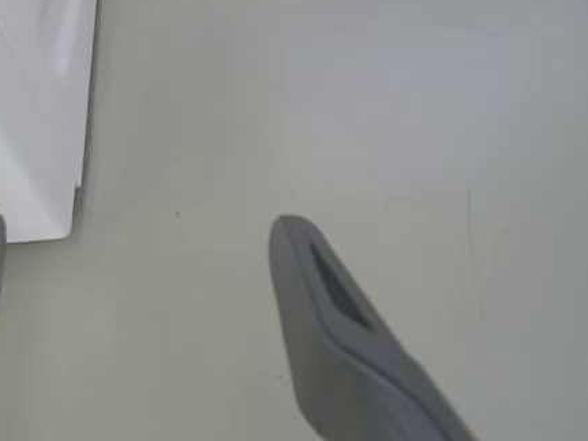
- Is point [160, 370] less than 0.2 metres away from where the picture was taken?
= No
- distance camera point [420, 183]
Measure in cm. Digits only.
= 42.7
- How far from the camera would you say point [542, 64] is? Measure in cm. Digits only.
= 46.6
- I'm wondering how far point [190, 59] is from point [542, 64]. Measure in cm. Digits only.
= 22.8
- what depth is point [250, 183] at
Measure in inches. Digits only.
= 17.0
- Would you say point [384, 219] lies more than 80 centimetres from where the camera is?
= No
